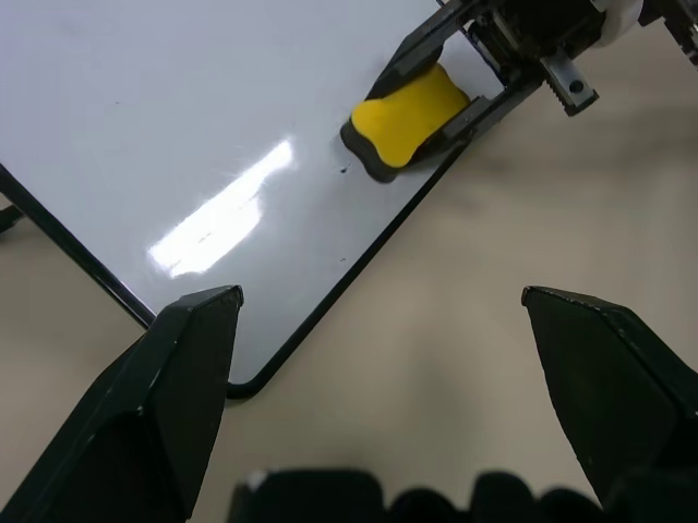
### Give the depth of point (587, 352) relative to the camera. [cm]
8 cm, roughly.

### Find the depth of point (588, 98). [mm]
It's 177 mm away.

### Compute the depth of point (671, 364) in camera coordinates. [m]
Its depth is about 0.06 m.

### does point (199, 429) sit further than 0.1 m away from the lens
nope

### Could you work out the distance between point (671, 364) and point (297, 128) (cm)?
It comes to 16 cm.

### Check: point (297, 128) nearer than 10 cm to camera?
nope

